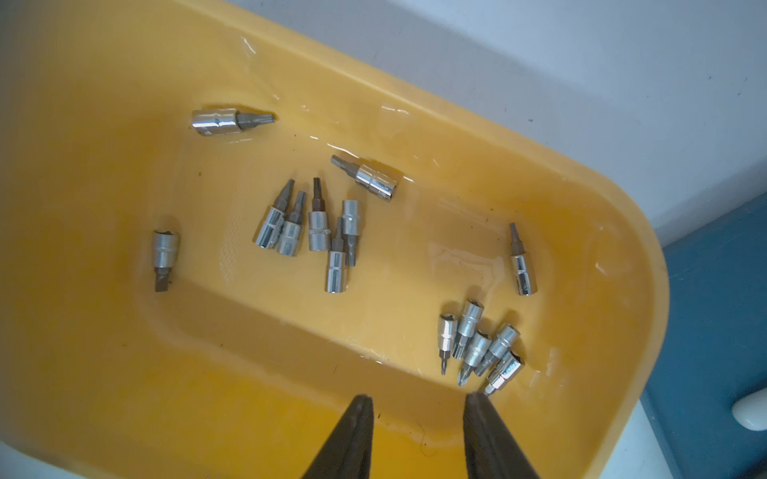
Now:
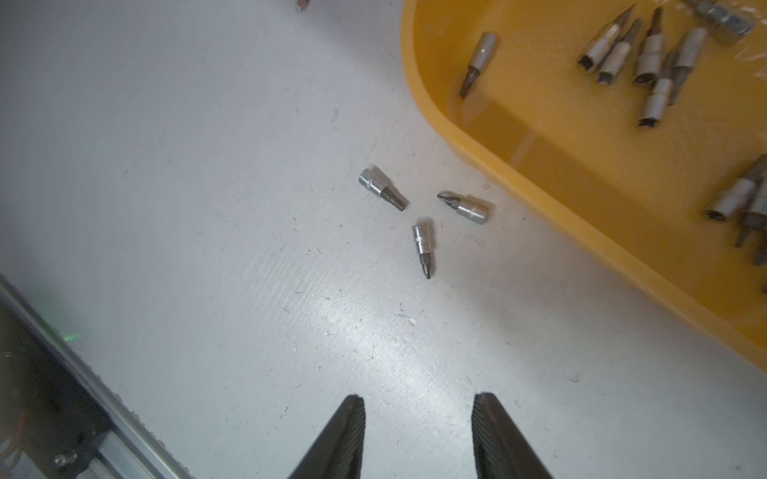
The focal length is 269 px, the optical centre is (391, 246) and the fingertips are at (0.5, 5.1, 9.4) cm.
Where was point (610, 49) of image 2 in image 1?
[280, 229]
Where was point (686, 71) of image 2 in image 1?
[352, 240]
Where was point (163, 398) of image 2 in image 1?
out of view
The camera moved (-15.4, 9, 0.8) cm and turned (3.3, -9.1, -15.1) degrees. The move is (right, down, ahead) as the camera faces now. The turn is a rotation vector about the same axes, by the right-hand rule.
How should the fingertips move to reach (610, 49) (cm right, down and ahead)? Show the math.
Same point in image 1: (280, 229)
Lens distortion: small
With the camera's turn undone = (280, 229) rotated by (-3.3, 9.1, 15.1) degrees = (333, 223)
Shift in x = 333 - 610 = -277 px
Pixels from centre = 333 - 391 = -58 px
Depth = (focal length * move right - pixels from centre * move ahead) / shift = (269 * (-15.4) - (-58) * 0.8) / (-277) = (-4142.6 - (-46.4)) / (-277) = -4096.2 / (-277) = 14.8 cm
Right of the camera ~ 12.1 cm
Down from the camera ~ -10.2 cm
Offset = (right, down, depth) - fingertips = (12.1, -10.2, 14.8) - (0.5, 5.1, 9.4) = (11.6, -15.3, 5.4) cm
Between the fingers? no
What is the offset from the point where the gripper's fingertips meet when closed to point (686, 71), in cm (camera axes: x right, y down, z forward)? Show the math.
Same point in image 1: (352, 240)
Lens distortion: small
With the camera's turn undone = (352, 240) rotated by (-3.3, 9.1, 15.1) degrees = (395, 251)
Shift in x = 395 - 686 = -291 px
Pixels from centre = 395 - 391 = 4 px
Depth = (focal length * move right - pixels from centre * move ahead) / shift = (269 * (-15.4) - 4 * 0.8) / (-291) = (-4142.6 - 3.2) / (-291) = -4145.8 / (-291) = 14.2 cm
Right of the camera ~ 15.6 cm
Down from the camera ~ -8.7 cm
Offset = (right, down, depth) - fingertips = (15.6, -8.7, 14.2) - (0.5, 5.1, 9.4) = (15.1, -13.8, 4.8) cm
Between the fingers? no
